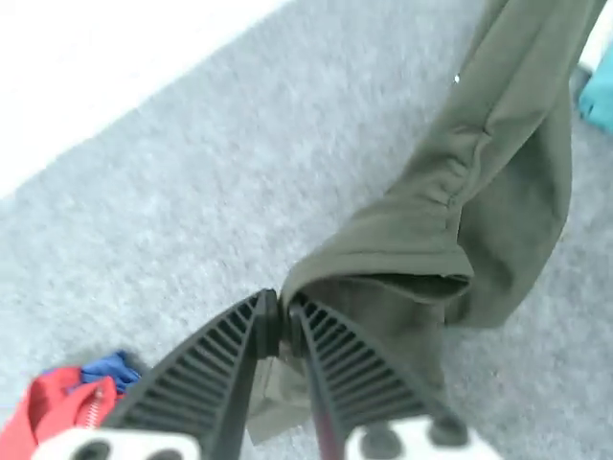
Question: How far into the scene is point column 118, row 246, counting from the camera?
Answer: about 351 millimeters

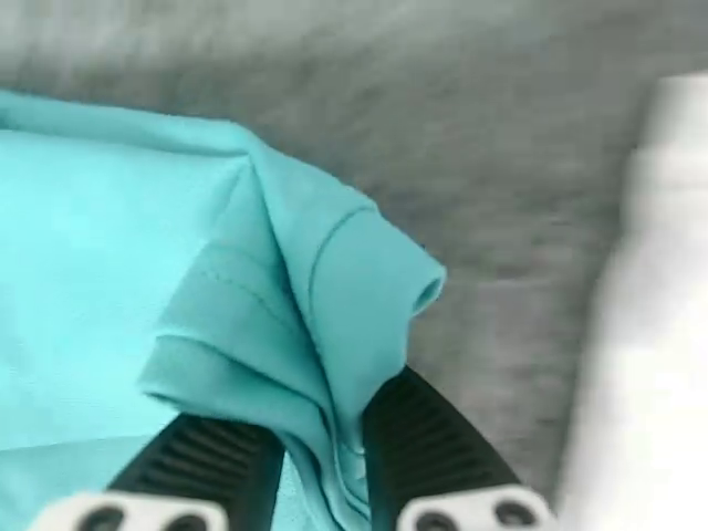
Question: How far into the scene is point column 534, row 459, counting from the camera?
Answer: about 186 millimeters

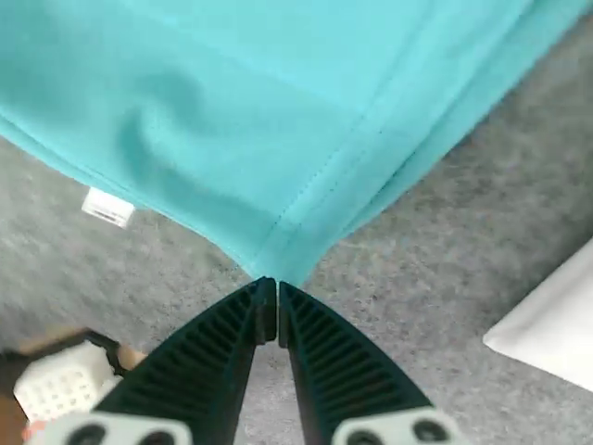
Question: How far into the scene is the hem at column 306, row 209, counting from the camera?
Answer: about 155 millimeters

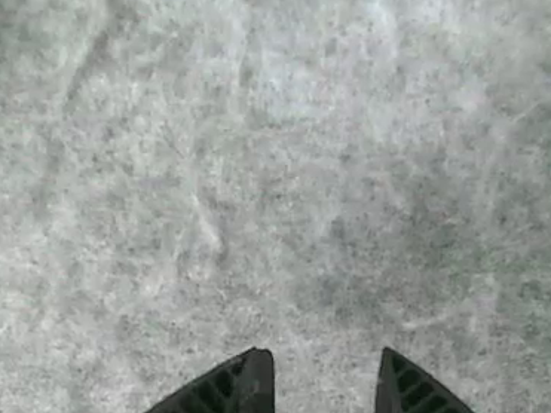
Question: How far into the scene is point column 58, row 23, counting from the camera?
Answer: about 140 millimeters

